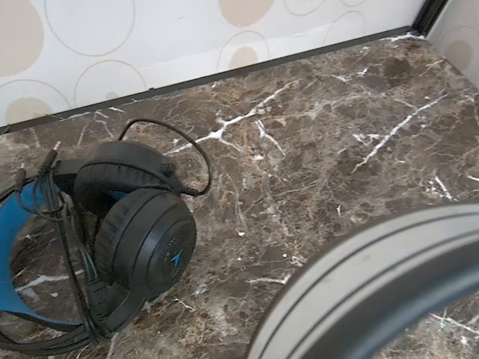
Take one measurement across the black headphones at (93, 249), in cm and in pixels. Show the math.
Real size ~ 16.1 cm
Opposite edges: (32, 178), (142, 306)
Apparent size = sqrt((142 - 32)**2 + (306 - 178)**2) = 169 px
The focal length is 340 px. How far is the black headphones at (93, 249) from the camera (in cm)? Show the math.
Distance = focal length * real size / apparent size = 340 * 16.1 / 169 = 32.4 cm
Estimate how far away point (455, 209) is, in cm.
7.3
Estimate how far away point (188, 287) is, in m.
0.369
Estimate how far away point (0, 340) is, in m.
0.312
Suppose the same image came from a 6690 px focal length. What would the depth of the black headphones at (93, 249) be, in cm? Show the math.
Distance = focal length * real size / apparent size = 6690 * 16.1 / 169 = 637.3 cm
